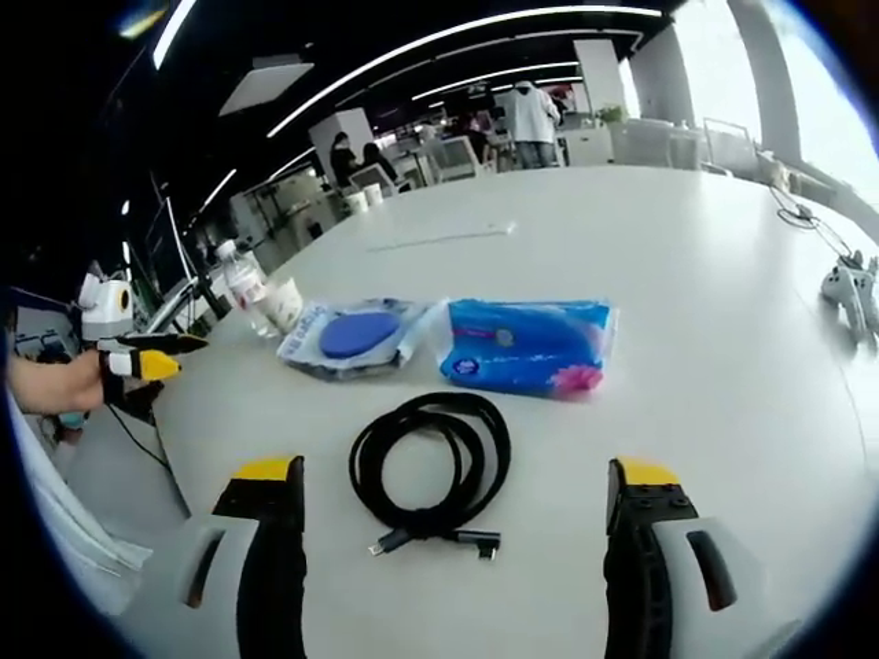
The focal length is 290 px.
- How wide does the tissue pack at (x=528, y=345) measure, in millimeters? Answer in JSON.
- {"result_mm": 72}
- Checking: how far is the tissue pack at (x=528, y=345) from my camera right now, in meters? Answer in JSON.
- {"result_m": 0.227}
